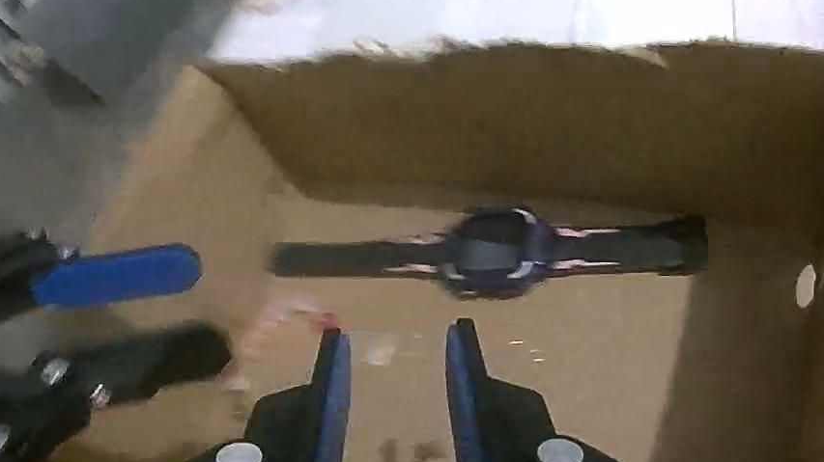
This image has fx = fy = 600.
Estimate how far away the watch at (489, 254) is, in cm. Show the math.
True span ≈ 4.2 cm
Opposite edges: (487, 209), (491, 296)
Span in pixels = sqrt((491 - 487)^2 + (296 - 209)^2) = 87 px
Depth = focal length * true span / span in pixels = 600 * 4.2 / 87 = 29.0 cm
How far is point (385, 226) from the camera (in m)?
0.327
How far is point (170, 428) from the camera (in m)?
0.288
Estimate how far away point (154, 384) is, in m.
0.147
